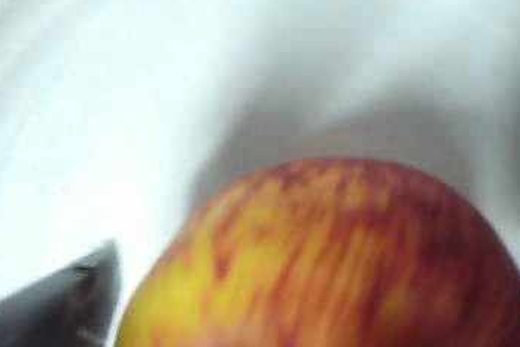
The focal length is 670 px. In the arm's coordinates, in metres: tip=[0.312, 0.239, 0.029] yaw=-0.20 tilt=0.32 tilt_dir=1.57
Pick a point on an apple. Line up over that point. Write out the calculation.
Apple: pixel (334, 328)
Going straight down, the gripper lands at: (337, 263)
Error right in the image: about 0.003 m
Error up in the image: about 0.005 m, after correcting for the viewing angle (in raw pixels, the point is below the landing spot)
Image right, in the arm's axes = (cos(yaw), sin(yaw)) = (cos(-0.20), sin(-0.20)) = (0.980, -0.199)
Image up, in the arm's axes = (-sin(yaw), cos(yaw)) = (0.199, 0.980)
Move = error right * image right + error up * image up = 0.003 * (0.980, -0.199) + 0.005 * (0.199, 0.980) = (0.004, 0.004) m
Goal = tip + move = (0.312, 0.239) + (0.004, 0.004) = (0.316, 0.243) m
Distance to move = sqrt(0.004^2 + 0.004^2) = 0.006 m
Lined up before moving (within 0.02 m)? 0.006 < 0.02, so yes
